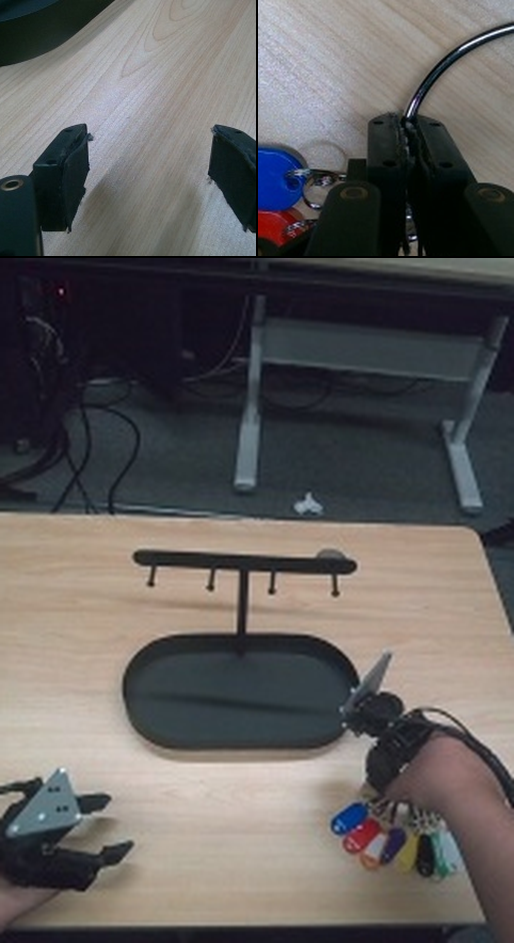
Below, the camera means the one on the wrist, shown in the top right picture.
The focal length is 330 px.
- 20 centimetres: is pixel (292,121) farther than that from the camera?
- no
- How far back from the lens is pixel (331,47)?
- 9.9 centimetres
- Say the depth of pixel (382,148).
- 7.8 centimetres
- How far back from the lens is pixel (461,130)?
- 10.6 centimetres
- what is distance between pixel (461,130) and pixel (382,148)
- 3.8 centimetres
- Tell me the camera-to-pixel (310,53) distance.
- 9.9 centimetres
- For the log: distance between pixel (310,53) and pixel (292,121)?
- 2.2 centimetres
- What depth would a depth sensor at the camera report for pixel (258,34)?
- 9.8 centimetres
